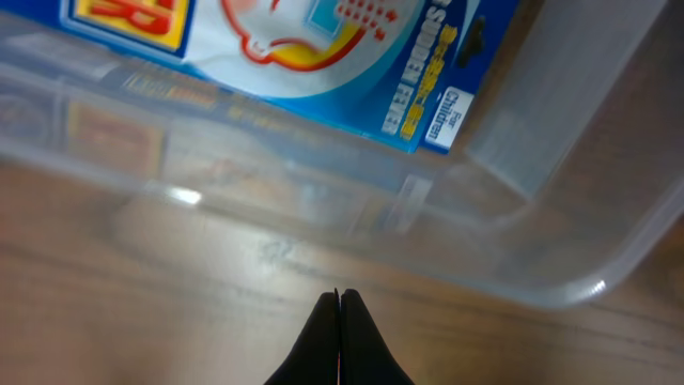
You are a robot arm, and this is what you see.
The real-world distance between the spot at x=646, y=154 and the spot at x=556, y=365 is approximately 16 cm.
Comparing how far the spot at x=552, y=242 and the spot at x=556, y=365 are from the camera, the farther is the spot at x=556, y=365.
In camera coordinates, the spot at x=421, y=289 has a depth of 21 cm.
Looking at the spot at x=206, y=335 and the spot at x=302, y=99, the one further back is the spot at x=206, y=335.
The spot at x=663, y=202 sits 20 cm from the camera.
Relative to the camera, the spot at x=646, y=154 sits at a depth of 19 cm.
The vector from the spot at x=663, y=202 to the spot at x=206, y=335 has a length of 28 cm.
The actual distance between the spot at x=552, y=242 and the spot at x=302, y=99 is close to 17 cm.
